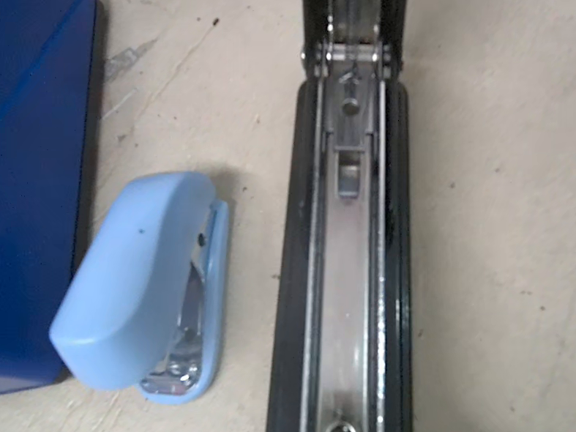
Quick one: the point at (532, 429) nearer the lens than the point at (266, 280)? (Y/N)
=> Y
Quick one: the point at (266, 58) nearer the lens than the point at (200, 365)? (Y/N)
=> N
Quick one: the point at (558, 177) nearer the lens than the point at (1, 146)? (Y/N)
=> Y
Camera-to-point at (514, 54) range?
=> 13.9 centimetres
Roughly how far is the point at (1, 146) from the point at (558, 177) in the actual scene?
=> 16.2 centimetres
